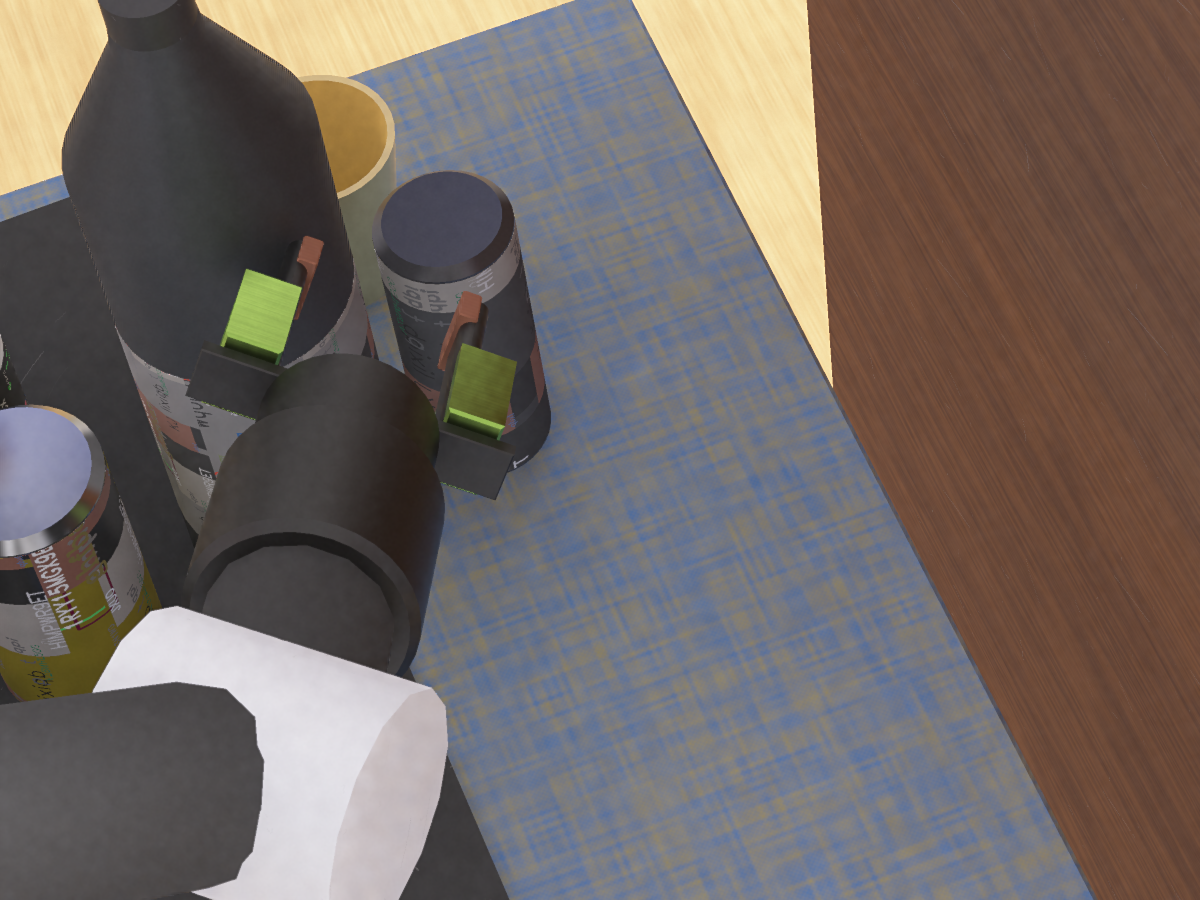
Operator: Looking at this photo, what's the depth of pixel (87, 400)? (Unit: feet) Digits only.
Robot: 4.5
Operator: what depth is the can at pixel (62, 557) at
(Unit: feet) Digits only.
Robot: 3.9
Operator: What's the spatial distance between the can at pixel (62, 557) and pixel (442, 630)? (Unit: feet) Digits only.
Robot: 0.5
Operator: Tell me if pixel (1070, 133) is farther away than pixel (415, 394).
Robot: Yes
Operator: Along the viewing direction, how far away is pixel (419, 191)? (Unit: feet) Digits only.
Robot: 4.1
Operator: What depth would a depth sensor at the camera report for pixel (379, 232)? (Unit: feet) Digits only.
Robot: 4.1
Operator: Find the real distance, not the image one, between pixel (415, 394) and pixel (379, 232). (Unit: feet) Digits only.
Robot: 0.6
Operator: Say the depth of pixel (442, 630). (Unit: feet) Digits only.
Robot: 4.3
